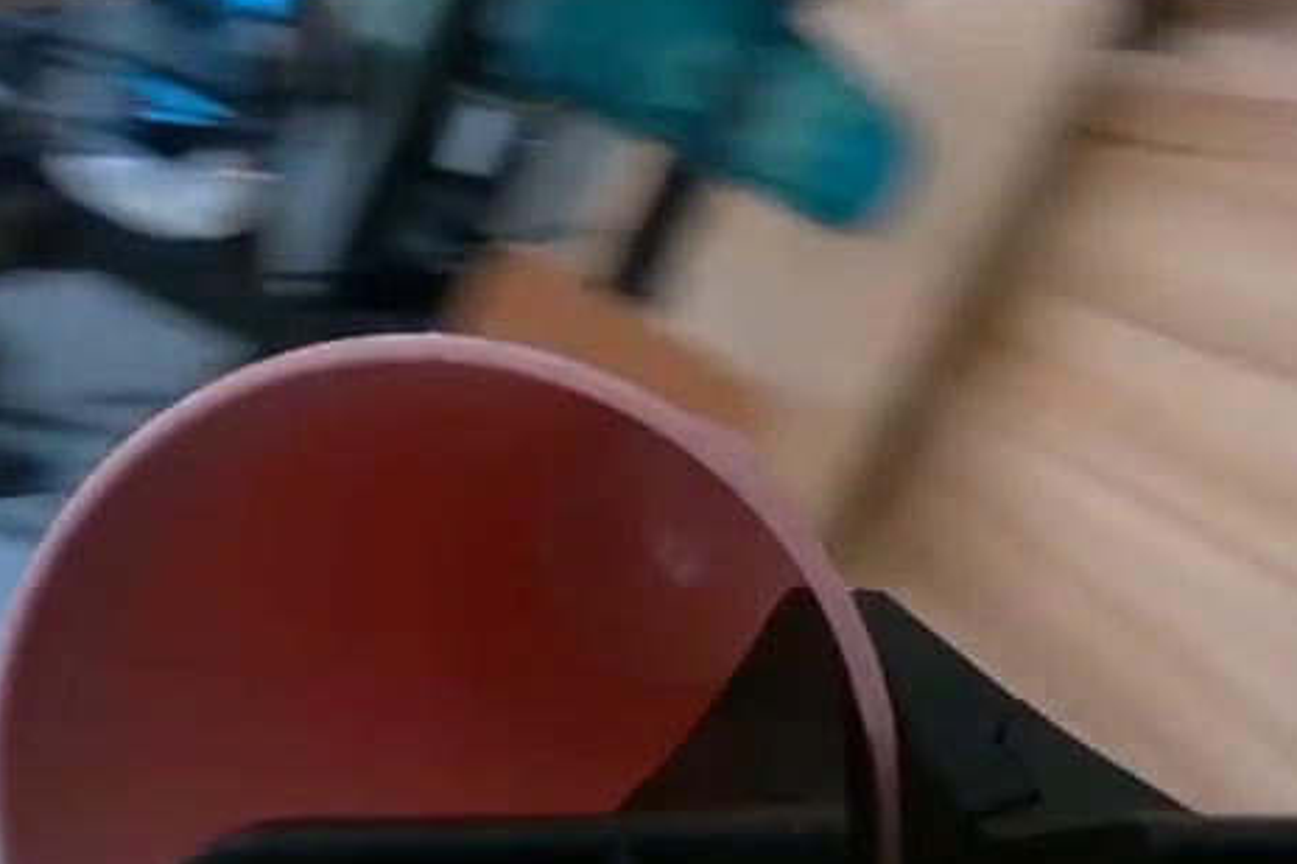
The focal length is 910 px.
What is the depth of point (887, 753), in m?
0.08
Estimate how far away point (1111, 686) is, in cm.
31.0
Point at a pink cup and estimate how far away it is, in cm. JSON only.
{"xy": [406, 580], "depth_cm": 11.8}
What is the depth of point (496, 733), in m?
0.13
